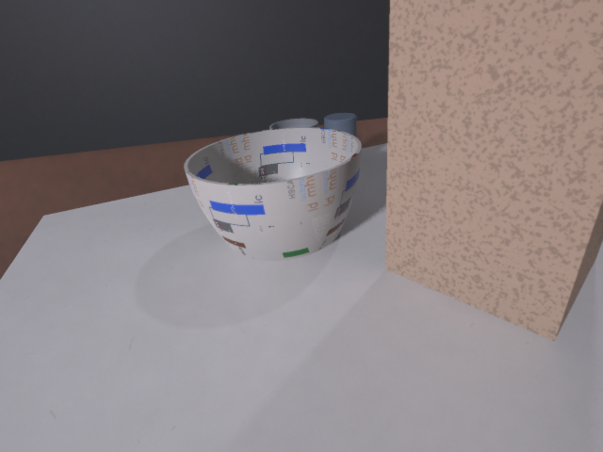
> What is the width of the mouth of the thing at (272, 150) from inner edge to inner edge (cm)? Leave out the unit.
11.0
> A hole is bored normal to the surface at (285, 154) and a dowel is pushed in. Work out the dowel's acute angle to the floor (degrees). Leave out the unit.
11
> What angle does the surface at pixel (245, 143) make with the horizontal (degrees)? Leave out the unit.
86
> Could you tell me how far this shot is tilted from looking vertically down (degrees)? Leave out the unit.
61
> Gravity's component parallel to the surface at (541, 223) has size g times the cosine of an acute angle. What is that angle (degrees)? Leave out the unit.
0
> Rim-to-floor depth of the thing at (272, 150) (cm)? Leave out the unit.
5.6
